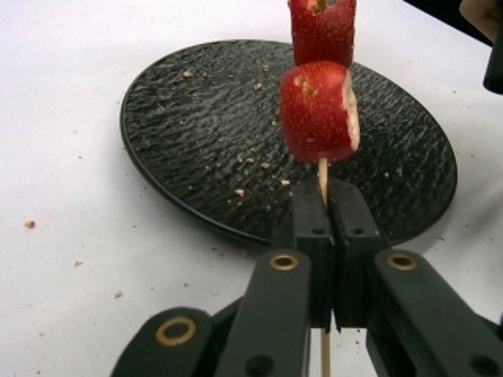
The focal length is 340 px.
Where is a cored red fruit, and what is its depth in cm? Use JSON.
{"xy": [318, 101], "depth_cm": 8.8}
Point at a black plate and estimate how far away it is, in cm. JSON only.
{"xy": [203, 137], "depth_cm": 20.3}
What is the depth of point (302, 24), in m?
0.093
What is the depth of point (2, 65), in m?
0.232
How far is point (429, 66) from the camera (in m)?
0.376
